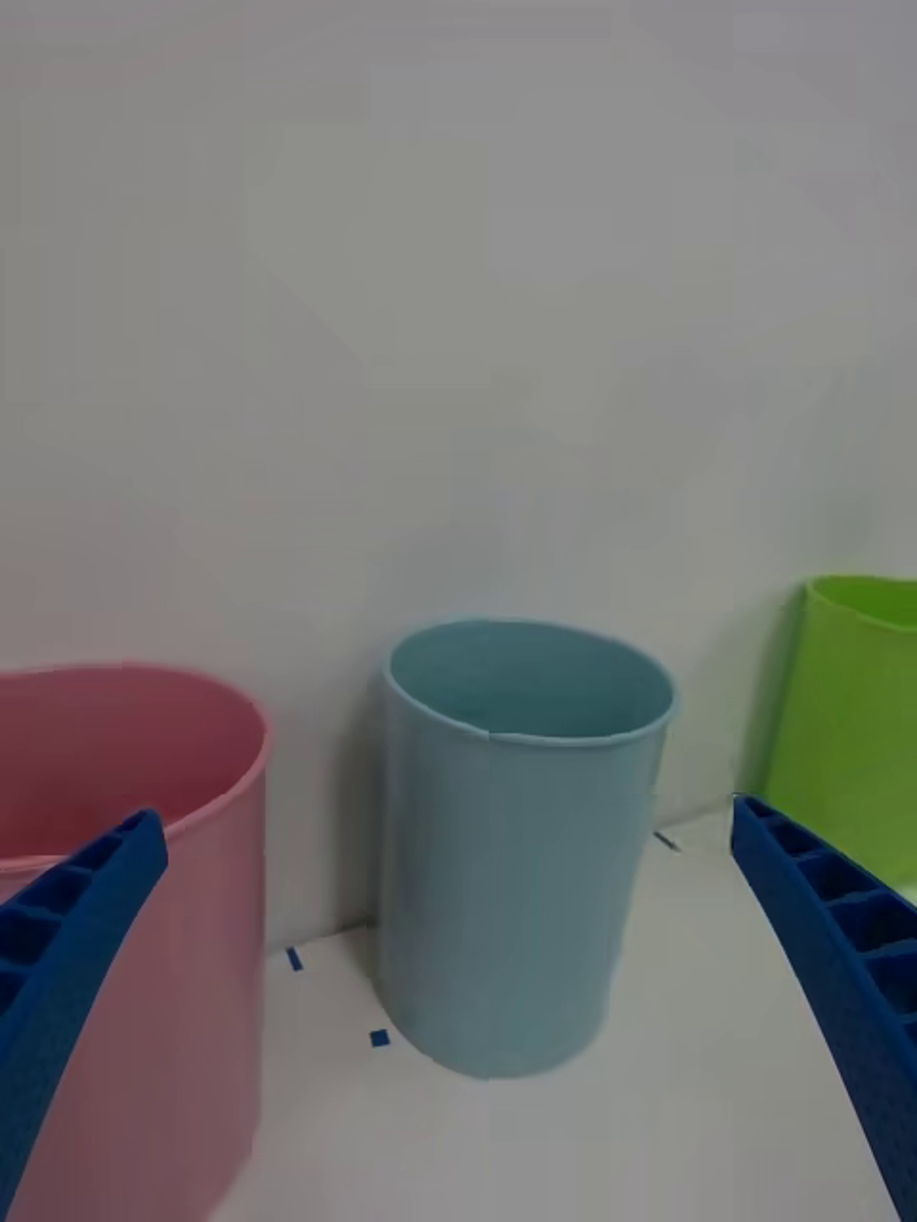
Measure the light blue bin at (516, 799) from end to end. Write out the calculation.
Actual span ≈ 26.8 cm
Edge pixels: (519, 1075), (531, 622)
Apparent span = √((531 − 519)² + (1075 − 622)²) = 453 px
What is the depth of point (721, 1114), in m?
0.416
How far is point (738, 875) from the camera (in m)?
0.615
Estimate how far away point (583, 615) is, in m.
0.547
